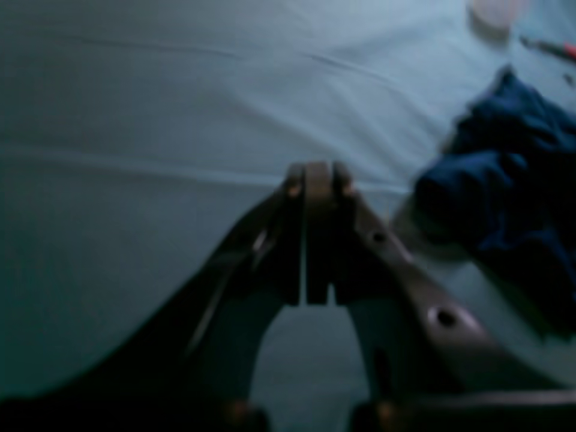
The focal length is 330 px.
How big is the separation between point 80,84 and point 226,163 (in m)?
0.110

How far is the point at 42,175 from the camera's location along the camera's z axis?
0.197 m

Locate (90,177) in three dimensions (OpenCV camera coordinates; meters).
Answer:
(-0.115, -0.022, 0.203)

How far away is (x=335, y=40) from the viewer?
34.1 centimetres

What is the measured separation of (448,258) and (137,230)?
21.2cm

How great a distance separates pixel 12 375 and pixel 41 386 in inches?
0.50

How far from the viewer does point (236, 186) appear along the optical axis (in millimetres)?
225

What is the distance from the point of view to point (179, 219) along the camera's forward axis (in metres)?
0.203

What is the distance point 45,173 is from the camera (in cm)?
19.7

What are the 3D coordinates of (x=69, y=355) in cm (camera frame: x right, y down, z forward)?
(-9.9, 6.4, 15.6)

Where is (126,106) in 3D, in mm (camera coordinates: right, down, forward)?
(-109, -75, 234)

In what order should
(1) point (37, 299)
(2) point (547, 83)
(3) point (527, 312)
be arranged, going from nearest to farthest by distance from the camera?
(1) point (37, 299)
(3) point (527, 312)
(2) point (547, 83)

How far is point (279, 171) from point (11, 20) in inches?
8.47

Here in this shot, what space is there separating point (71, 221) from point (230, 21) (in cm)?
22.8

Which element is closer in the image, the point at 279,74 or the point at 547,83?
the point at 279,74

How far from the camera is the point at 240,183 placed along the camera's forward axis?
0.744 ft

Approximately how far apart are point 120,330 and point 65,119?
139 mm

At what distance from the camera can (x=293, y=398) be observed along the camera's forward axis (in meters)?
0.169

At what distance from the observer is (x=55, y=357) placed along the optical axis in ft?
0.508

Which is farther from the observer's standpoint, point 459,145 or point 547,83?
point 547,83

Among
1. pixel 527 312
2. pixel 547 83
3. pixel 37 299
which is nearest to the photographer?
pixel 37 299

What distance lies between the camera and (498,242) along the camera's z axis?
0.237 meters

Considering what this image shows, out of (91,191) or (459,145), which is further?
(459,145)
